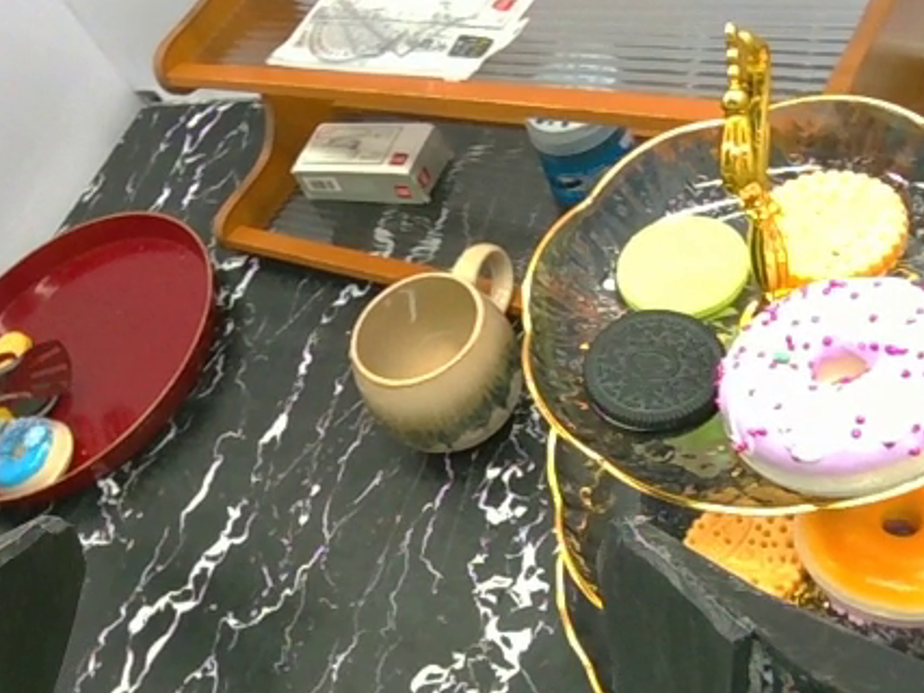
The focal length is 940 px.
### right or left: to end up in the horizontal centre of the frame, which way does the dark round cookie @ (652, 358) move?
Left.

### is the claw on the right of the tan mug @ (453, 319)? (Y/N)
N.

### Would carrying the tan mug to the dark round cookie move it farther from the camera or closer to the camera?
Closer.

